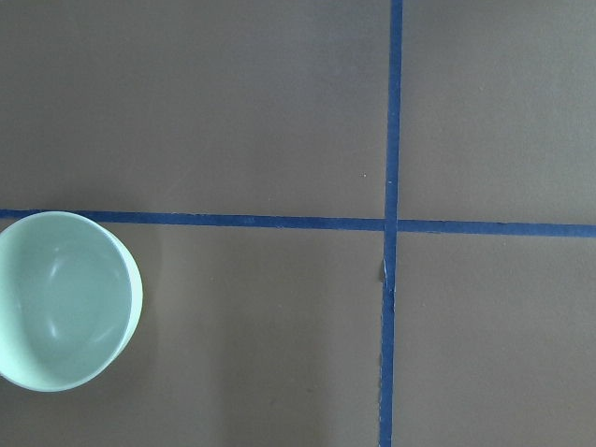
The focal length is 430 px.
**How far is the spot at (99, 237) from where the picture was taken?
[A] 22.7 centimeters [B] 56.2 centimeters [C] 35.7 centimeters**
[C]

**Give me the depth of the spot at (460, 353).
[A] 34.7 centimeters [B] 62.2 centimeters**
[A]

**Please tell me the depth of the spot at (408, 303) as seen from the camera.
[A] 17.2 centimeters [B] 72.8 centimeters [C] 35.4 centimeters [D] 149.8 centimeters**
[C]

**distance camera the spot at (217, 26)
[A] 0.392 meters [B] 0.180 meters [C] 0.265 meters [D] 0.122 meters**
[A]

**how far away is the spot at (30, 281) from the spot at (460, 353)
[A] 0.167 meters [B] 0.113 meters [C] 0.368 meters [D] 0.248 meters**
[C]

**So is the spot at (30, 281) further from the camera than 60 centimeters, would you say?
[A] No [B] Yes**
[A]

